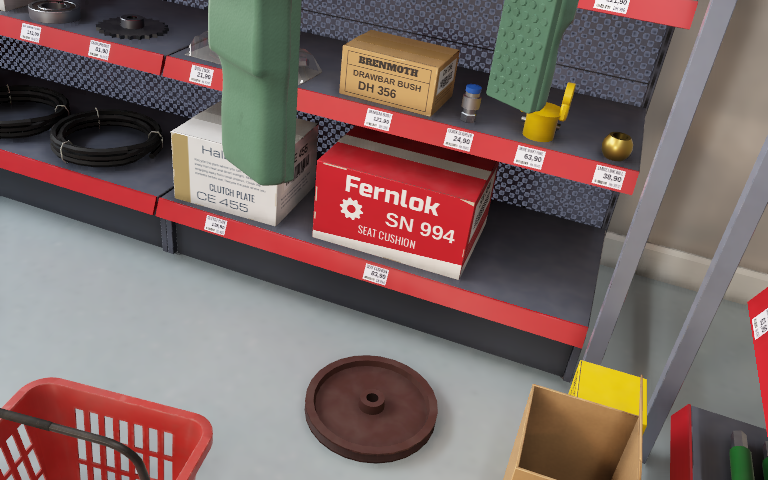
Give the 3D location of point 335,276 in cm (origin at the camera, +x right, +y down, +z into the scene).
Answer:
(-11.1, 8.3, 157.7)

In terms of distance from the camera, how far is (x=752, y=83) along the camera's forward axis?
1.57 meters

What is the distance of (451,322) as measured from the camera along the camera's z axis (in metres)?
1.52

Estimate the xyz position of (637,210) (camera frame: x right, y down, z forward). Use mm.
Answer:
(426, -50, 1160)

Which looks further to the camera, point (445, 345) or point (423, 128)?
point (445, 345)

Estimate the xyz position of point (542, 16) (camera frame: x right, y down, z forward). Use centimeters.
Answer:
(5.5, -7.7, 23.9)

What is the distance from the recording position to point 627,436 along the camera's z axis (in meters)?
1.03

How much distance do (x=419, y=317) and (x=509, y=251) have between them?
255 mm

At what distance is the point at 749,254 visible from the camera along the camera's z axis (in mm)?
1765

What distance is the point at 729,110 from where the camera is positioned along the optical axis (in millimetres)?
1619

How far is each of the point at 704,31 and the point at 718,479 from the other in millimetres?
683

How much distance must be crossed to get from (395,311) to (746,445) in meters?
0.74

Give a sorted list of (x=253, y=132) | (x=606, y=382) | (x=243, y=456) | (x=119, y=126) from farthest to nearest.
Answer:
(x=119, y=126) > (x=243, y=456) > (x=606, y=382) > (x=253, y=132)

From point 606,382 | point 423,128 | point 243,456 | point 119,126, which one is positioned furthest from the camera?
point 119,126

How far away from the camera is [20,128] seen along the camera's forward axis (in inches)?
68.67

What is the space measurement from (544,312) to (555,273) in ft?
0.51

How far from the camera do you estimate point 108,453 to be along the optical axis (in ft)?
3.96

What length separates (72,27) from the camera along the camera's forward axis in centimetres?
156.9

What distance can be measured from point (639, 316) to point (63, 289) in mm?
1378

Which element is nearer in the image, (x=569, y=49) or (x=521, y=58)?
(x=521, y=58)

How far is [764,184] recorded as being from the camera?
100.1 centimetres

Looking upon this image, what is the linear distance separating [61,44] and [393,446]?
1.14 metres
